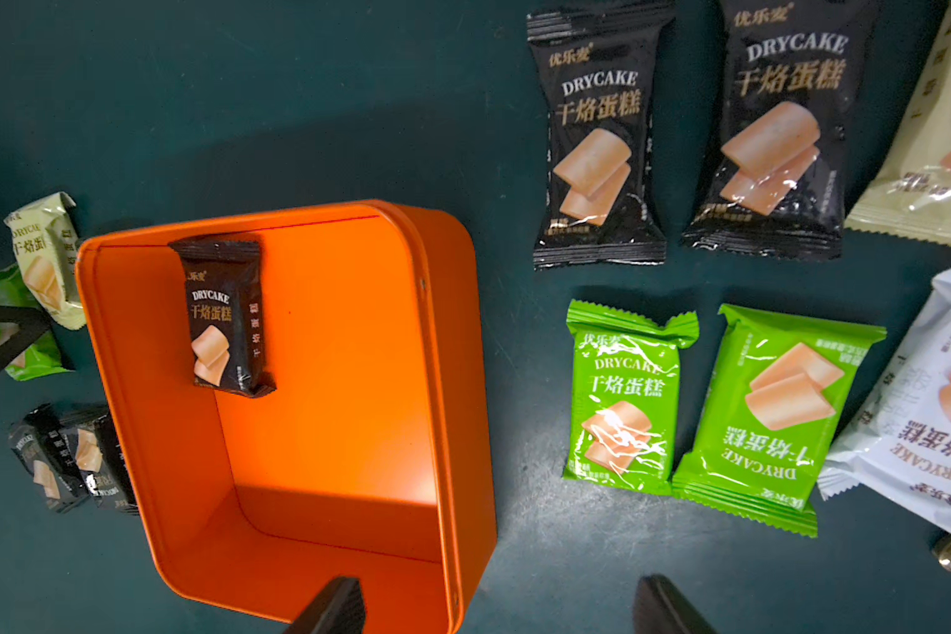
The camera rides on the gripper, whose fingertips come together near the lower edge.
**you're the gripper. is the storage box near [331, 478] less than 8 cm from your fingertips? Write 1 for yes and 0 for no.**
0

**With respect to the gripper, is the green cookie packet near [789, 361] located on the left or on the right?**
Right.

**Tell me the sideways distance I'd have to cover to line up with the black cookie packet near [773, 207]. Measure in centimeters.**
9.7 cm right.

**How far must the jaws travel forward to reach the level of the green cookie packet near [789, 361] (centimeters)?**
Approximately 8.3 cm.

